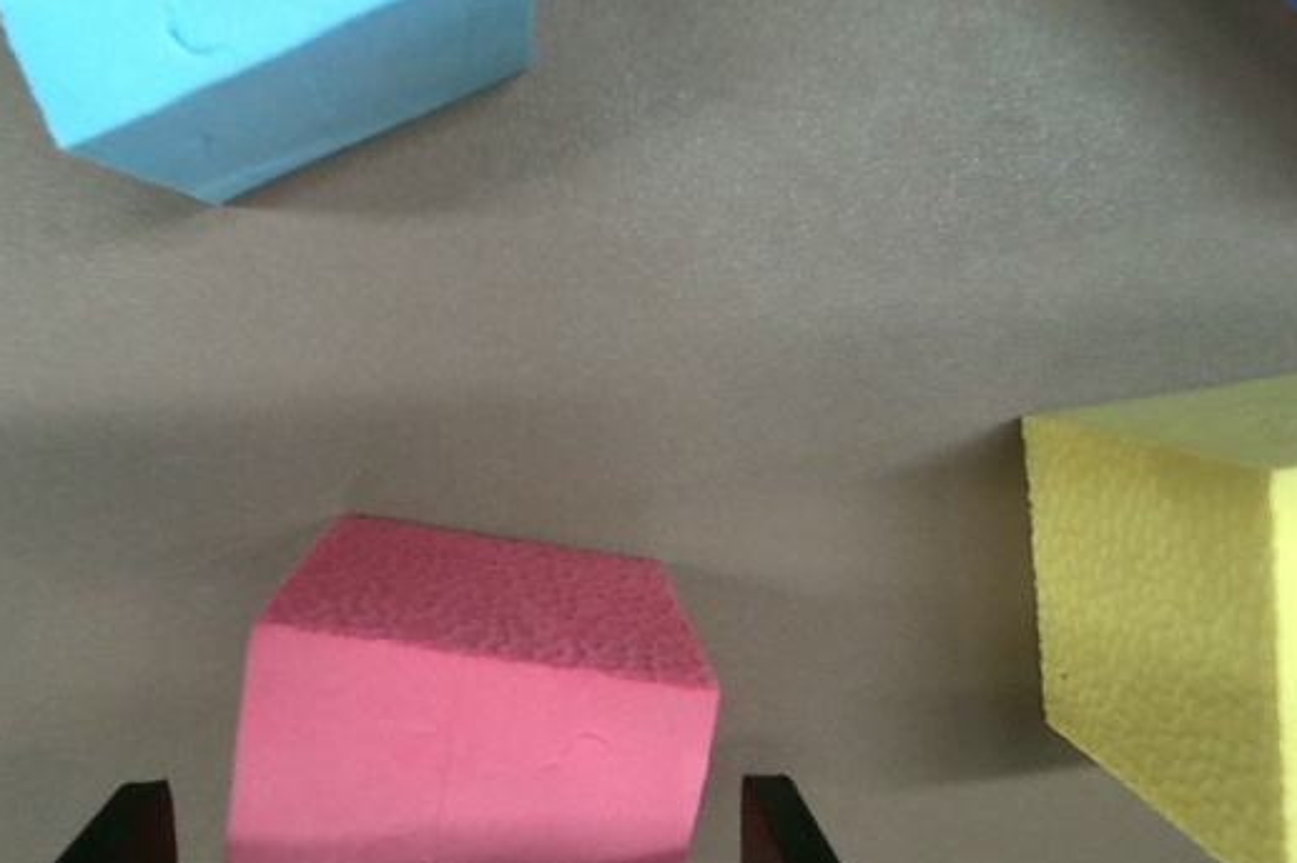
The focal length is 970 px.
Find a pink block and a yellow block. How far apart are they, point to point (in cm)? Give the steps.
Pink block: at (475, 726), depth ≈ 11.8 cm
Yellow block: at (1172, 502), depth ≈ 13.3 cm
Difference in the image plane ≈ 9.9 cm
Depth difference = 13.3 - 11.8 = 1.5 cm
Straight-line distance = √(difference in the image plane² + depth difference²) = √(9.9² + 1.5²) = 10.0 cm
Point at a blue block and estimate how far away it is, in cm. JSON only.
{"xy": [224, 6], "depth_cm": 10.9}
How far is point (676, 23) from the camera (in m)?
0.17
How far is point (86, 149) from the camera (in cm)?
11.5
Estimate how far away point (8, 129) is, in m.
0.17
